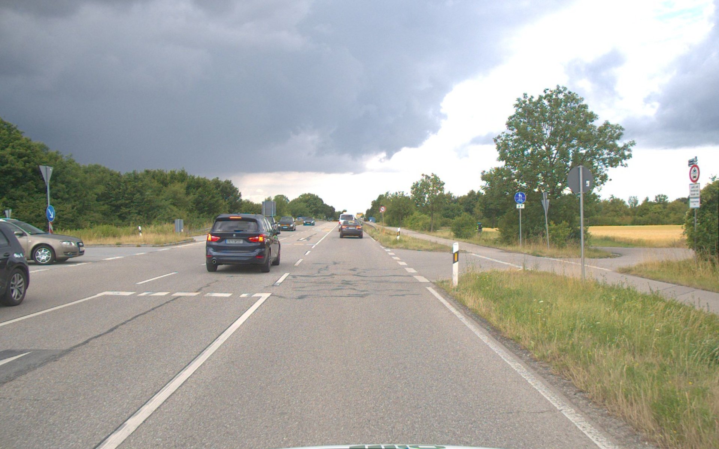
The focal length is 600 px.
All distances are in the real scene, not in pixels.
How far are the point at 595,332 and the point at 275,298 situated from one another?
6.52m

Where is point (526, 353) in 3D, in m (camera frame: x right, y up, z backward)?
(1.90, -1.49, -7.13)

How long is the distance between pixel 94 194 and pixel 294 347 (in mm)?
53439

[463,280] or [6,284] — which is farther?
[463,280]

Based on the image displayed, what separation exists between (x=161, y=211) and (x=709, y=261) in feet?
171

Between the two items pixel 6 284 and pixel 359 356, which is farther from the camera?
pixel 6 284

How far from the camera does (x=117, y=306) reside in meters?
10.5

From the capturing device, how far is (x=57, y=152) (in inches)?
2090

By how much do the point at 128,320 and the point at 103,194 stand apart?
5363 cm

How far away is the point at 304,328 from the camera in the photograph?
8.61 meters

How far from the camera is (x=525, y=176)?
32503 mm

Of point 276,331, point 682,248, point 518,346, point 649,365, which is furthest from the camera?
point 682,248

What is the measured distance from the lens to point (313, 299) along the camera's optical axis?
38.2 feet

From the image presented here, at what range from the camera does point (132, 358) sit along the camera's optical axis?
671 centimetres

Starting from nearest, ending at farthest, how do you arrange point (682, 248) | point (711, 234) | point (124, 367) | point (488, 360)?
1. point (124, 367)
2. point (488, 360)
3. point (711, 234)
4. point (682, 248)

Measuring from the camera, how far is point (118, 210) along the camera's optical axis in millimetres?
58174

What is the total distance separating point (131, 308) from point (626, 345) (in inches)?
306

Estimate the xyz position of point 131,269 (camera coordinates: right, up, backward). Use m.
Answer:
(-6.83, -1.36, -17.65)

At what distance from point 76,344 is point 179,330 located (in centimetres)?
140

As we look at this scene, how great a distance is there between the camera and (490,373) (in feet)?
20.4

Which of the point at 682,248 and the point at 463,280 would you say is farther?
the point at 682,248

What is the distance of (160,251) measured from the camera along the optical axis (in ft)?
90.8

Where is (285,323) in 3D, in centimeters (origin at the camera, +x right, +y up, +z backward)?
(-120, -147, -908)
